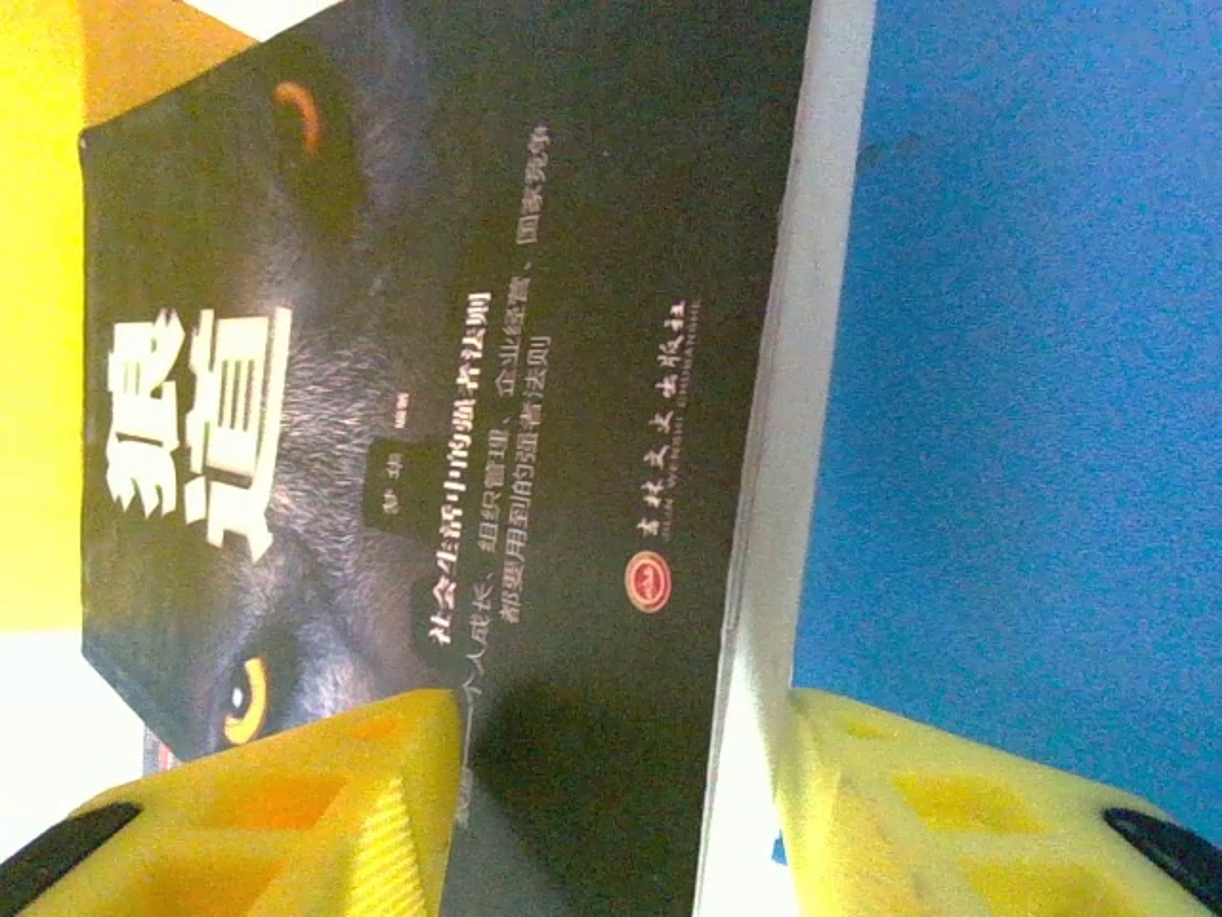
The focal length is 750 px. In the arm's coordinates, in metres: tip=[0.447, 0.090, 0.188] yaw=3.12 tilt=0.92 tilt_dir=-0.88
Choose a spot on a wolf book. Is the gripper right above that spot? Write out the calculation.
Wolf book: at (442, 383)
Where the gripper would land: (618, 726)
Error right in the picture ≈ -0.020 m
Error up in the picture ≈ 0.045 m
Picture right, in the arm's axes = (cos(yaw), sin(yaw)) = (cos(3.12), sin(3.12)) = (-1.000, 0.022)
Picture up, in the arm's axes = (-sin(yaw), cos(yaw)) = (-0.022, -1.000)
Move = error right × picture right + error up × picture up = -0.020 × (-1.000, 0.022) + 0.045 × (-0.022, -1.000) = (0.019, -0.045) m
Goal = tip + move = (0.447, 0.090) + (0.019, -0.045) = (0.466, 0.045) m
Length of the move = √(0.019² + (-0.045)²) = 0.049 m
Lined up (within 0.02 m)? 0.049 ≥ 0.02, so no
